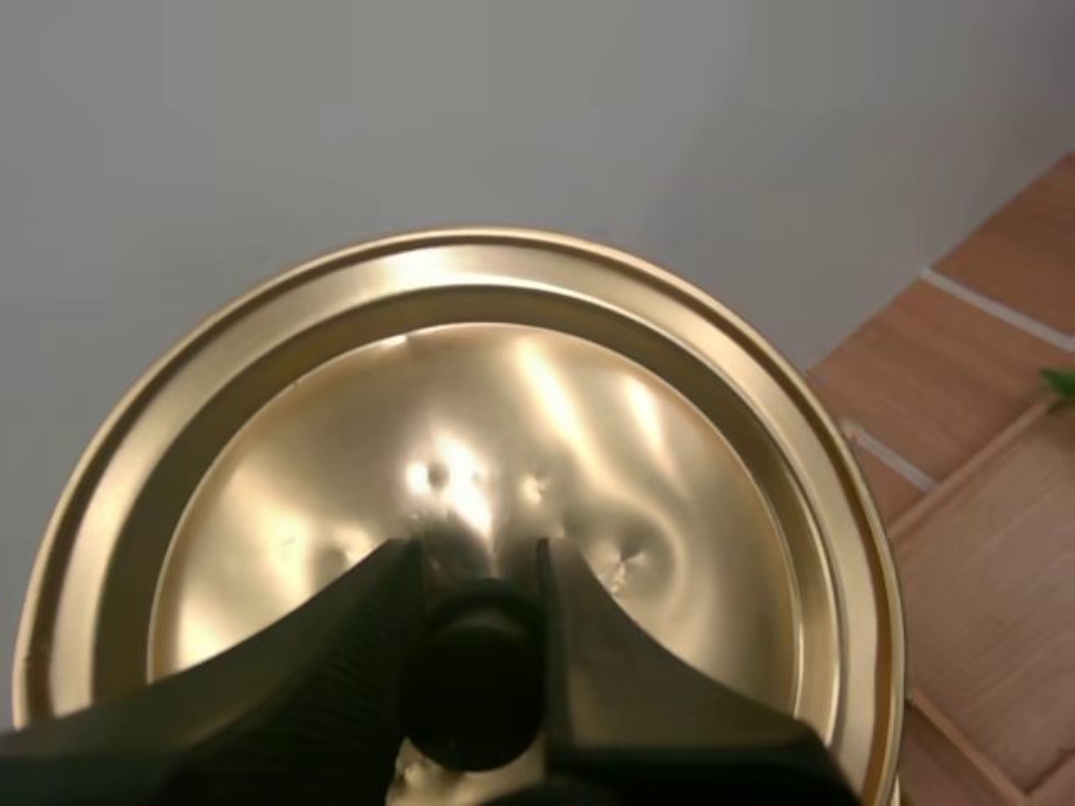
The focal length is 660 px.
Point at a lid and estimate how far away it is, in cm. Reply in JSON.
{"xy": [487, 390], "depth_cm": 14.6}
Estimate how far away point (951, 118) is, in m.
0.460
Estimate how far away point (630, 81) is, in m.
0.312
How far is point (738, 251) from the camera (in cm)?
41.9
